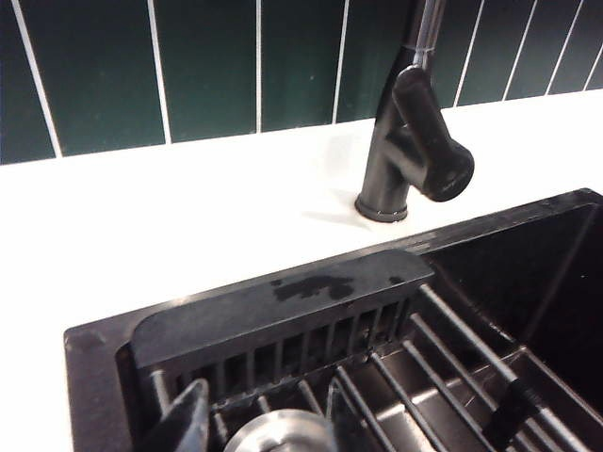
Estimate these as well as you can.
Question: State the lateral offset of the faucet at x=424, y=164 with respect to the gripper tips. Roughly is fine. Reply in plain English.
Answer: Should be 84 millimeters right.

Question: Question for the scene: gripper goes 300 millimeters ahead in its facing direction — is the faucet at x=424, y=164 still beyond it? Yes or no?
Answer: no

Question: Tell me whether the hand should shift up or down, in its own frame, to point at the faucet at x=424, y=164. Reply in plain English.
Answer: Move down.

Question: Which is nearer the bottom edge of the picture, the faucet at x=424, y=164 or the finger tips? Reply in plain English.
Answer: The finger tips are closer to the bottom edge than the faucet at x=424, y=164.

